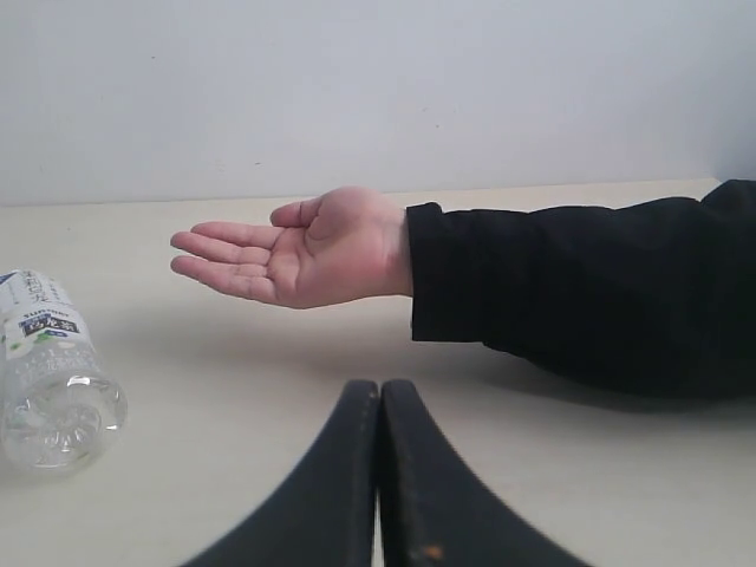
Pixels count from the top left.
How close are the fingertips to the black sleeve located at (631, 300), distance-wise? Reply in plain English. Answer: 25.0 centimetres from the fingertips.
How far off is the bottle from the hand's fingertips? Reply in plain English. Answer: About 28.6 centimetres from the bottle.
